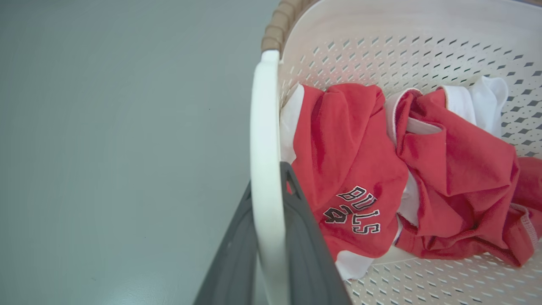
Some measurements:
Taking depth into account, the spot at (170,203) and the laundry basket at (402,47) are 27 centimeters apart.
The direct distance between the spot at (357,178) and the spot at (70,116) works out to 30 centimeters.
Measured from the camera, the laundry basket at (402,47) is 18 centimeters away.
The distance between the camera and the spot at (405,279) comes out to 19 centimeters.
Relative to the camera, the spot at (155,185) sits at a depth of 22 centimeters.
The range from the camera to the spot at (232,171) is 24 centimeters.
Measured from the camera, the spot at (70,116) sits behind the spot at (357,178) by 6 centimeters.
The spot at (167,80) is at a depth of 24 centimeters.
